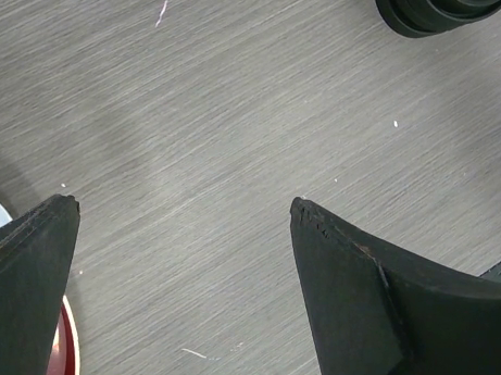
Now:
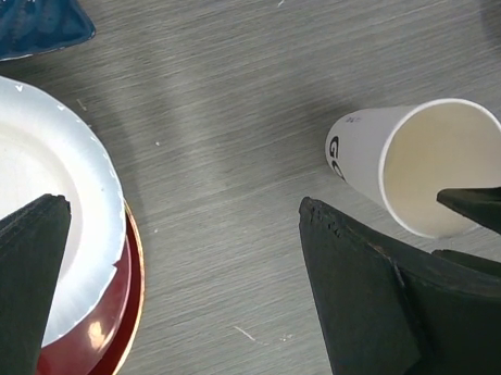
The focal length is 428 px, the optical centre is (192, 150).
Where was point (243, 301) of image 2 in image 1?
[186, 322]
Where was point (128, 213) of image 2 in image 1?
hidden
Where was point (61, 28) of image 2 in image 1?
out of view
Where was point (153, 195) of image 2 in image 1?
hidden
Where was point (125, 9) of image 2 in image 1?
[0, 58]
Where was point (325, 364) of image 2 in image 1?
[281, 364]
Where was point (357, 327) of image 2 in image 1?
on the gripper
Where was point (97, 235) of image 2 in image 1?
hidden
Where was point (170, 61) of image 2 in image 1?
[58, 101]
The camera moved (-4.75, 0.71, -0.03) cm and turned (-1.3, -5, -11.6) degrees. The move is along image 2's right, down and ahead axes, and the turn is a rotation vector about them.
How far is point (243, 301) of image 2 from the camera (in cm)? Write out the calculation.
In image 1: (186, 322)
Lens distortion: small
With the camera's turn undone = (186, 322) rotated by (1.3, 5, 11.6) degrees = (190, 310)
Parallax in x = 190 - 243 = -53 px
Pixels from centre = 190 - 192 = -2 px
Depth = (focal length × move right - pixels from centre × move ahead) / parallax = (428 × (-4.75) - (-2) × (-0.03)) / (-53) = (-2033 - 0.06) / (-53) = -2033.06 / (-53) = 38.4 cm
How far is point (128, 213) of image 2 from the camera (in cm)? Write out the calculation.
In image 1: hidden, so can't triangulate
Depth ≈ 32.2 cm
